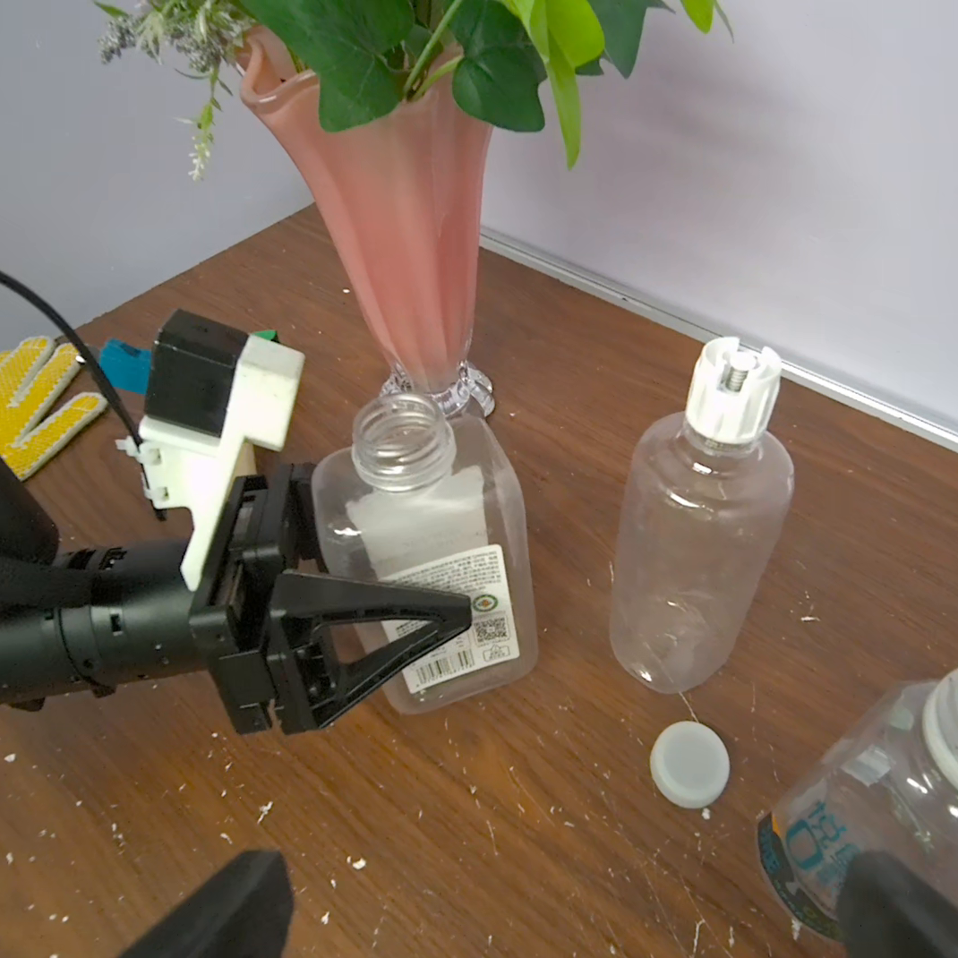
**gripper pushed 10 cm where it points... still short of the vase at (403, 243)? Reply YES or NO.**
YES

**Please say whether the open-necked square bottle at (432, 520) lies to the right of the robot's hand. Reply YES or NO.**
NO

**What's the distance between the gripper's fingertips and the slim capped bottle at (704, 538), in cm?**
about 19.0 cm

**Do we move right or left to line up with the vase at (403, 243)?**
left

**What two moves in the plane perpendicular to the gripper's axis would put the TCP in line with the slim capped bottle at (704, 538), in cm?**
right 7.0 cm / down 2.8 cm

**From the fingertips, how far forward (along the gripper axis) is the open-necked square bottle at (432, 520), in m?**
about 0.168 m

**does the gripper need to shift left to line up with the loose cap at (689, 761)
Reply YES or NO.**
NO

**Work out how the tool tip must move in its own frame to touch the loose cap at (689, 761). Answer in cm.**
right 7.9 cm / down 15.7 cm / forward 18.1 cm

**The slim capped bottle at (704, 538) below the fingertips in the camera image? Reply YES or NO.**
NO

